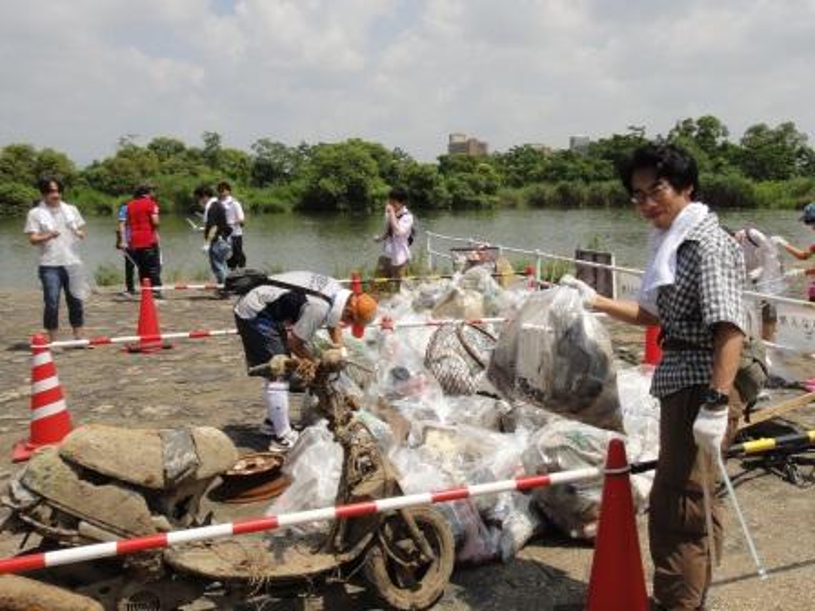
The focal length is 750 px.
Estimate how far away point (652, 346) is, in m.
6.859
